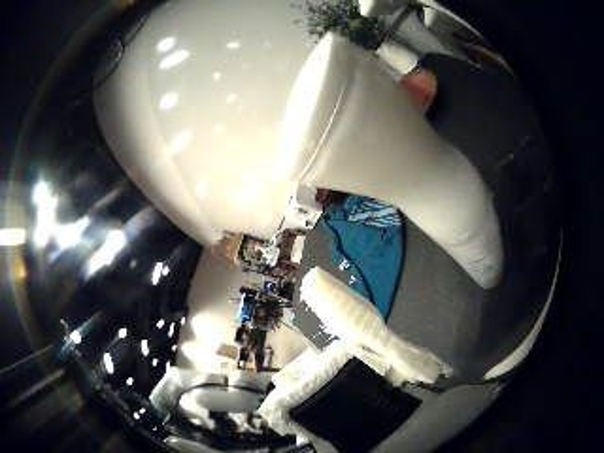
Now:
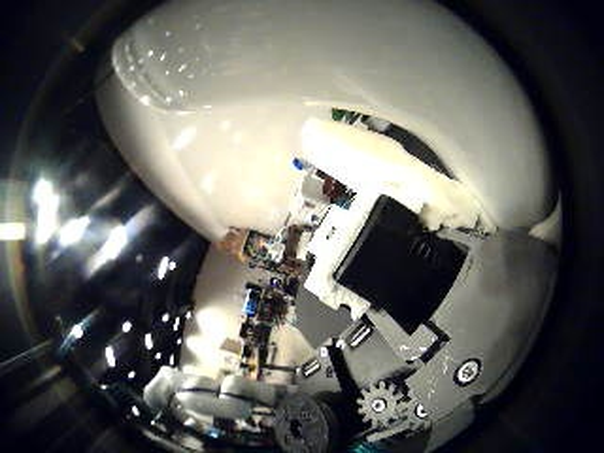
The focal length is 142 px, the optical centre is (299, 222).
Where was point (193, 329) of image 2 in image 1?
[188, 335]
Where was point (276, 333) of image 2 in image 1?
[272, 336]
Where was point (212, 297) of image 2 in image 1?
[206, 302]
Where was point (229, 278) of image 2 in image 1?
[223, 282]
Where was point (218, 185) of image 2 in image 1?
[213, 191]
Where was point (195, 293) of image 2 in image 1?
[189, 298]
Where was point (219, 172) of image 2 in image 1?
[215, 178]
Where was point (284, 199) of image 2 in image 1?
[278, 204]
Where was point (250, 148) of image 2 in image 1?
[246, 155]
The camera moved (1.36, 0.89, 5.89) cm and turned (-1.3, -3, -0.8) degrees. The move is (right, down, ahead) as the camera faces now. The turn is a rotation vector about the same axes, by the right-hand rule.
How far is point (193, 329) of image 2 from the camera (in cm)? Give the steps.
Match in image 1: (188, 335)
Lens distortion: too large to triangulate
Depth ≈ 381.4 cm
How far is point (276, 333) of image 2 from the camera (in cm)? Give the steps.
Match in image 1: (272, 336)
Lens distortion: too large to triangulate
Depth ≈ 340.3 cm
